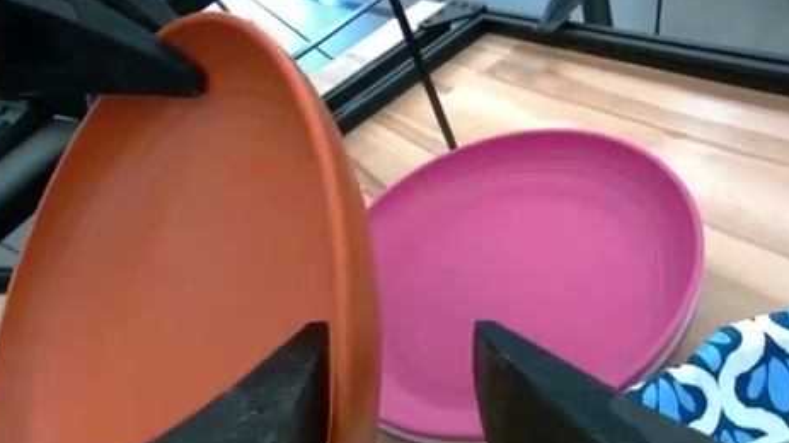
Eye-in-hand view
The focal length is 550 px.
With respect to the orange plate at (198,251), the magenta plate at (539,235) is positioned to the right in the frame.
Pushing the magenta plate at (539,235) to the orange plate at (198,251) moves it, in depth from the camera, closer
